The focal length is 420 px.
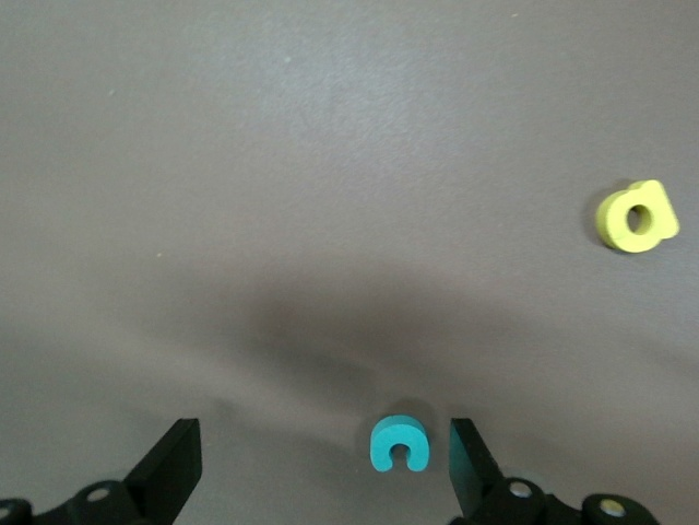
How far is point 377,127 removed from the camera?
16.2 cm

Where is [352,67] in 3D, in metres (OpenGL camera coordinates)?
(0.000, 0.075, -0.159)

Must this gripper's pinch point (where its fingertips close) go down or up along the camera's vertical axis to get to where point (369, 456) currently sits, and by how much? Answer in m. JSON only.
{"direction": "down", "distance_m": 0.020}

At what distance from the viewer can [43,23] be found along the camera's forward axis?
0.157 metres

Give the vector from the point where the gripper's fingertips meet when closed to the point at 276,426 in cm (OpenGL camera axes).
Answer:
(-2.2, -0.6, -1.6)

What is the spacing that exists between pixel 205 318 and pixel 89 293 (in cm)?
4.9

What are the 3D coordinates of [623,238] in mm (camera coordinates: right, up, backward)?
(104, 11, -161)

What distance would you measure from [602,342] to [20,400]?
0.810 feet

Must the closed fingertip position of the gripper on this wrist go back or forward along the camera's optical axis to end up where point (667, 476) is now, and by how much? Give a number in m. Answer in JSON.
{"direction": "forward", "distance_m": 0.019}

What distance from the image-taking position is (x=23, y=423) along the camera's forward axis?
18.0 centimetres

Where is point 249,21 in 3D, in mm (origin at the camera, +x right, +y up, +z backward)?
(-39, 92, -157)

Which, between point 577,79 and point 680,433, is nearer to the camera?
point 577,79

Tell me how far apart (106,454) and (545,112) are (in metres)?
0.230

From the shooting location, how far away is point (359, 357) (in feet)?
0.577

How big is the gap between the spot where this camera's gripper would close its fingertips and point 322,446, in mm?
23

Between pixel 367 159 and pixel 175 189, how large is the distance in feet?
0.250

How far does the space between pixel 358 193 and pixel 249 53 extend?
6.6 centimetres

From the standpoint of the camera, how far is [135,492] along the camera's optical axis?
0.365 feet

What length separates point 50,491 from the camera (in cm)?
18.5

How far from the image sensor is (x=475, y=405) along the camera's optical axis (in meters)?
0.179

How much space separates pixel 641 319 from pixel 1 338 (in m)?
0.266

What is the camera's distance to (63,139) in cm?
16.3

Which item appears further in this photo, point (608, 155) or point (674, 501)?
point (674, 501)

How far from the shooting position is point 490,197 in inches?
6.54

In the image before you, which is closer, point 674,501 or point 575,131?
point 575,131
